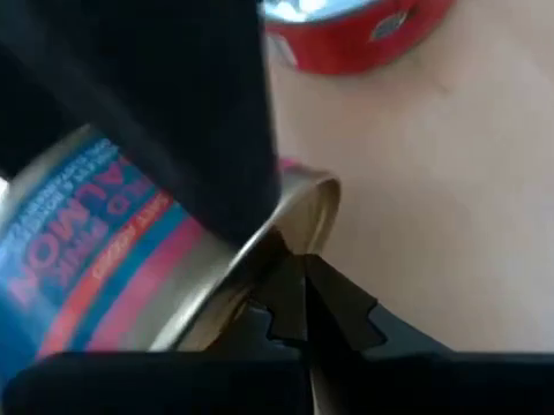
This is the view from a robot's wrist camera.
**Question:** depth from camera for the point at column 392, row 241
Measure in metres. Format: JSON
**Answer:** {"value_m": 0.128}

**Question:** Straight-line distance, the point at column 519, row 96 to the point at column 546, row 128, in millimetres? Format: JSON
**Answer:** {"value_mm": 14}

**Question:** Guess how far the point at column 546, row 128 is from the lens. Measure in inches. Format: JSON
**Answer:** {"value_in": 4.7}

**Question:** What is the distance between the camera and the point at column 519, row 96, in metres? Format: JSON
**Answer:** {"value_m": 0.126}

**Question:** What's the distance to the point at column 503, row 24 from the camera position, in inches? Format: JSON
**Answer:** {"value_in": 5.3}

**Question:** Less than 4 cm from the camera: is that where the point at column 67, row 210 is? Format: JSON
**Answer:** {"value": false}

